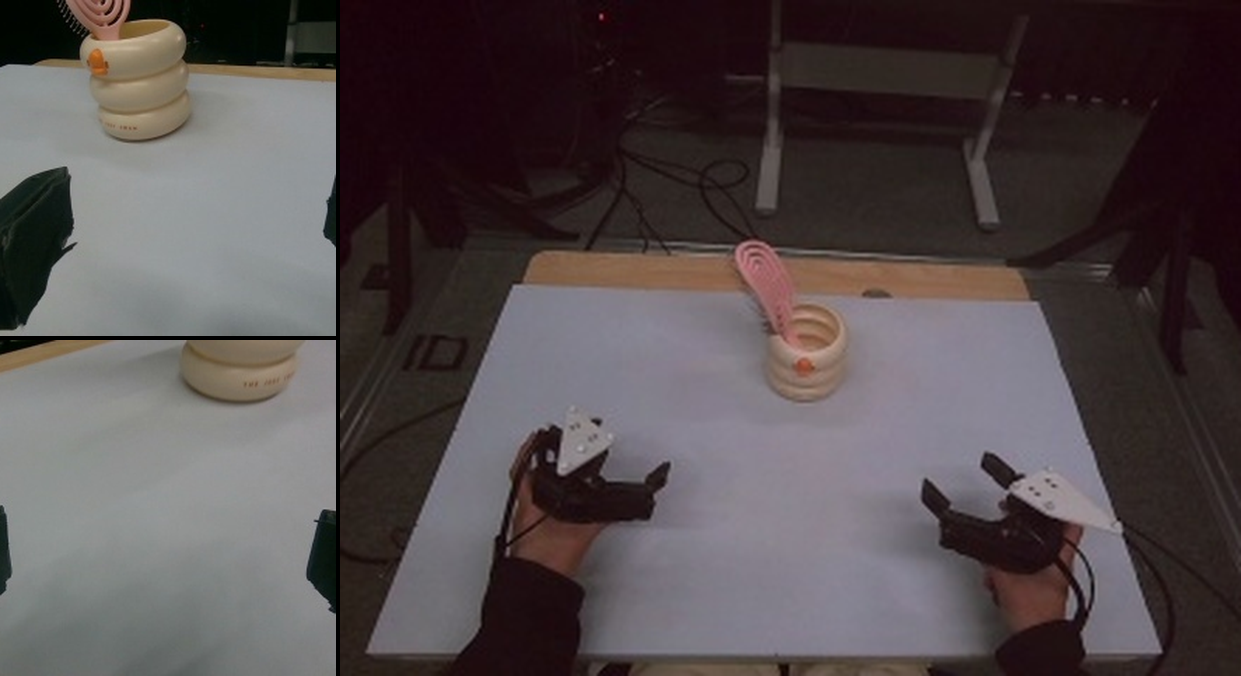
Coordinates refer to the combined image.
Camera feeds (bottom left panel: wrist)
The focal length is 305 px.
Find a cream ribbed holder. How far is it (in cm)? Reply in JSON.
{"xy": [241, 368], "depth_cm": 24.2}
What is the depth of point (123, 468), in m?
0.219
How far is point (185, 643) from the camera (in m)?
0.141
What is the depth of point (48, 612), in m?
0.153
